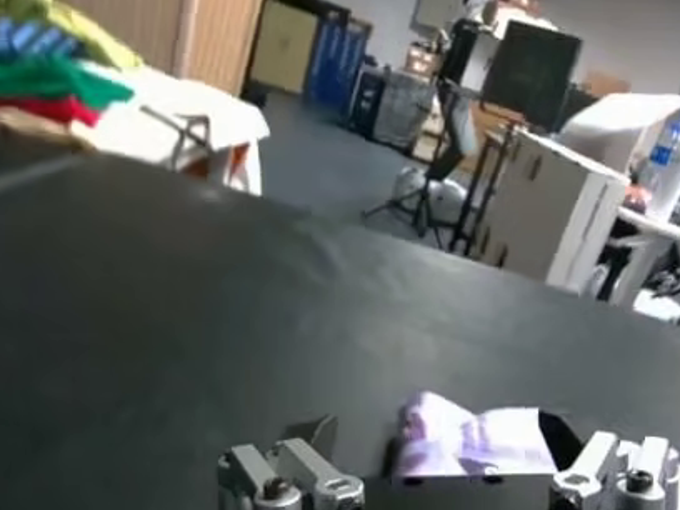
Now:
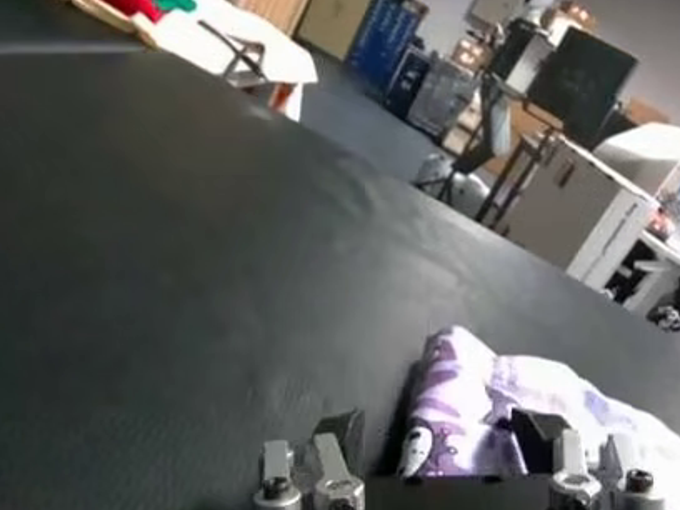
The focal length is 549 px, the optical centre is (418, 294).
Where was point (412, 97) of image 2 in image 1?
[374, 115]
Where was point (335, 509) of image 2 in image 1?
moved
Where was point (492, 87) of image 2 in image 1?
[447, 93]
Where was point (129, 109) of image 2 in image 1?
[75, 231]
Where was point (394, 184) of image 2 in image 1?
[356, 234]
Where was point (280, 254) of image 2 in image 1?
[244, 350]
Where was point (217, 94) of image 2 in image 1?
[165, 185]
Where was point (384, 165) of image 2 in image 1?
[359, 189]
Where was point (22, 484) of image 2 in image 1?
out of view
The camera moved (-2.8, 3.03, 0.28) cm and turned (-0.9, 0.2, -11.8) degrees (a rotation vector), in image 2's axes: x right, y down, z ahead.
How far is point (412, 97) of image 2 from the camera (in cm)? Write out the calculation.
In image 1: (374, 115)
Lens distortion: small
With the camera's turn undone = (374, 115) rotated by (0.9, -0.2, 11.8) degrees = (410, 100)
Disparity in y = 100 - 97 = 3 px, too small to triangulate
Depth by eye: about 619.2 cm
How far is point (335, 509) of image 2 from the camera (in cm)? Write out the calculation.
In image 1: it moved, so can't triangulate
Depth by eye: about 15.2 cm
